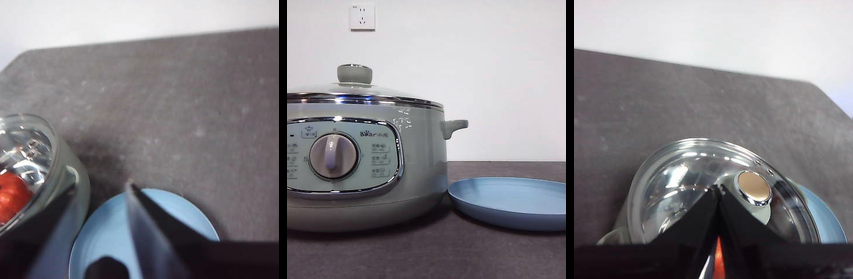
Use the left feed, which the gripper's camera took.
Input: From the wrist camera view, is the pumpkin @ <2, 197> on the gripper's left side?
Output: yes
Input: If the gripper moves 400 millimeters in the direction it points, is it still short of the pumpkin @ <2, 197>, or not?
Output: no
